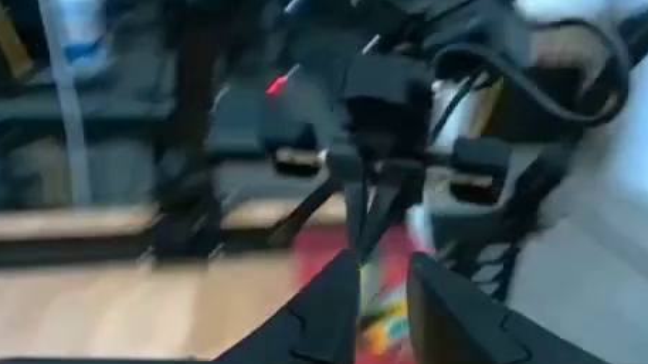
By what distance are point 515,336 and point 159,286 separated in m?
0.69

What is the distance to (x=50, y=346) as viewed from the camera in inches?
22.45

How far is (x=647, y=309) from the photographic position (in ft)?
6.45

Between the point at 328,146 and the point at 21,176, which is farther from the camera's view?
the point at 21,176

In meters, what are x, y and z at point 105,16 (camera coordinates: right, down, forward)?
(-0.605, -0.460, 1.292)

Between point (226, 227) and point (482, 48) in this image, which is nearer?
point (482, 48)

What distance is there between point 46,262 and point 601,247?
2599 mm

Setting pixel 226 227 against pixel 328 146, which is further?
pixel 226 227

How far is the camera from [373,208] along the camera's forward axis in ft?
1.10

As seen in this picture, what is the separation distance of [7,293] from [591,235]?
272.6cm

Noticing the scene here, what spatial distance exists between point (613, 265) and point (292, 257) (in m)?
2.17

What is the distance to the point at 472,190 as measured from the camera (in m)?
0.35

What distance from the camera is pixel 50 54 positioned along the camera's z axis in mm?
1175

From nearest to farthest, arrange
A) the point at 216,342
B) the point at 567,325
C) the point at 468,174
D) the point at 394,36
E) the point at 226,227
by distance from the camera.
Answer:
the point at 468,174, the point at 394,36, the point at 216,342, the point at 226,227, the point at 567,325

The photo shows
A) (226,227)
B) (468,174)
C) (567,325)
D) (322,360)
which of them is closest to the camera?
(322,360)

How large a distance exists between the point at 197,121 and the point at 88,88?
64.3 centimetres

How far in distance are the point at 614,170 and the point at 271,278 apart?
3099mm

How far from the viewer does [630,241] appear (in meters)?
2.49

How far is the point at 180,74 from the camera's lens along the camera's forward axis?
1.892 feet

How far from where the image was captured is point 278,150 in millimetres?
375

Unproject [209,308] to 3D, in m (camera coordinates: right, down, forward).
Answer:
(-0.161, 0.178, 0.646)

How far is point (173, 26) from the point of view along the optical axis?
1.771 feet

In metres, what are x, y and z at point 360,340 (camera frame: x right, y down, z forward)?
(0.041, 0.175, 0.500)
